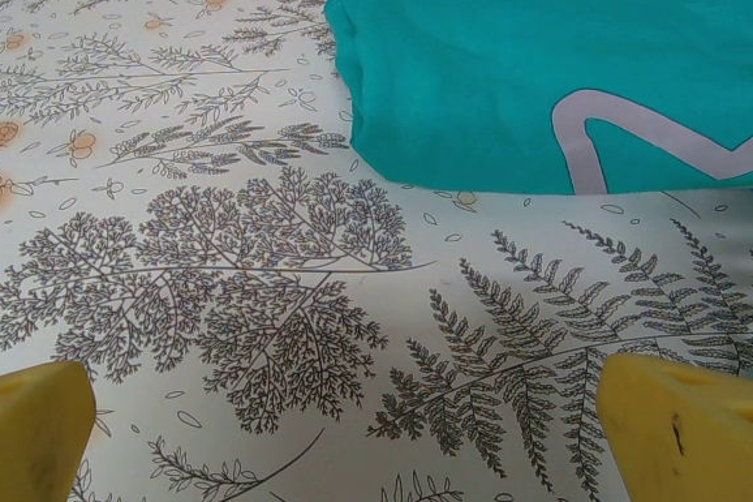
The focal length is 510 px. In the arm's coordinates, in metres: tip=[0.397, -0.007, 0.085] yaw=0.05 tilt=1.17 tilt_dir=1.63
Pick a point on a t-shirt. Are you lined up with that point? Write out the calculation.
T-shirt: pixel (532, 59)
Spot straight below the gripper: (350, 476)
Offset right in the picture ~ 0.077 m
Offset up in the picture ~ 0.138 m
Picture right, in the arm's axes = (cos(yaw), sin(yaw)) = (cos(0.05), sin(0.05)) = (0.999, 0.050)
Picture up, in the arm's axes = (-sin(yaw), cos(yaw)) = (-0.050, 0.999)
Move = offset right * picture right + offset up * picture up = 0.077 * (0.999, 0.050) + 0.138 * (-0.050, 0.999) = (0.070, 0.142) m
Target = tip + move = (0.397, -0.007) + (0.070, 0.142) = (0.467, 0.135) m
Length of the move = sqrt(0.070**2 + 0.142**2) = 0.158 m
Lined up (within 0.02 m)? 0.158 >= 0.02, so no
